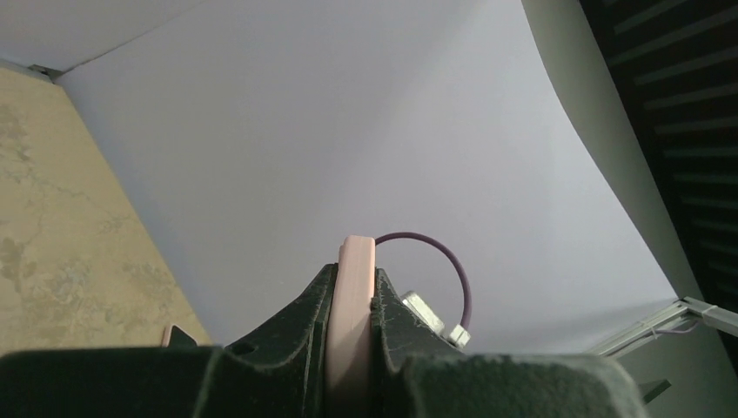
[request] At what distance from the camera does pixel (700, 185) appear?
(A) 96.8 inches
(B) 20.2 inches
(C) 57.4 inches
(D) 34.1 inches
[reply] A
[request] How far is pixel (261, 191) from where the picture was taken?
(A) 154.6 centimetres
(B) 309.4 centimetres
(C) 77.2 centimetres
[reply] C
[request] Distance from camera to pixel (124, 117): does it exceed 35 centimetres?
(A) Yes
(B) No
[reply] A
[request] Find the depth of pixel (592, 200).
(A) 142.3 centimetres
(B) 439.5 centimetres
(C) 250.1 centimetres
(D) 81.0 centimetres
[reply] D
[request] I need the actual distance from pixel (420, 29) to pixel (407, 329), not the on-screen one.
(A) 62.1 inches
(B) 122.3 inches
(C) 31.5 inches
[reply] C
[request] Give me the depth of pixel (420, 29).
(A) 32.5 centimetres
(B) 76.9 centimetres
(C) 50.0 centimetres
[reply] B
